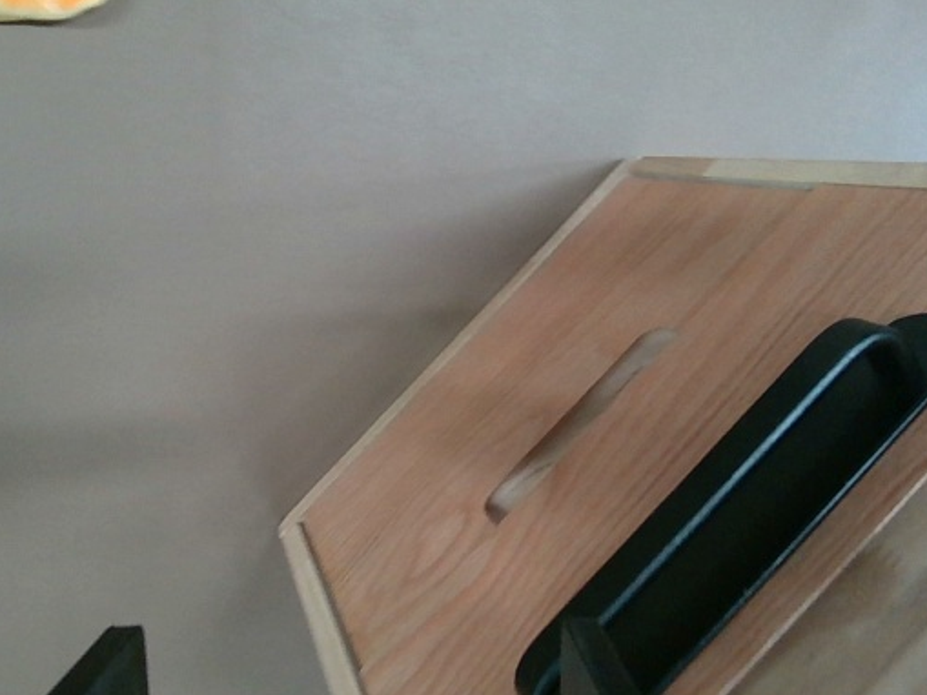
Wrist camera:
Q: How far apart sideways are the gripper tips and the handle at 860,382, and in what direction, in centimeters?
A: 16.1 centimeters right.
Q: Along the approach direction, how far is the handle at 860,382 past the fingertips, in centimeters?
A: 7.0 centimeters.
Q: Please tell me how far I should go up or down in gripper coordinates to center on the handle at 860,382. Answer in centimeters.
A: 3.8 centimeters up.
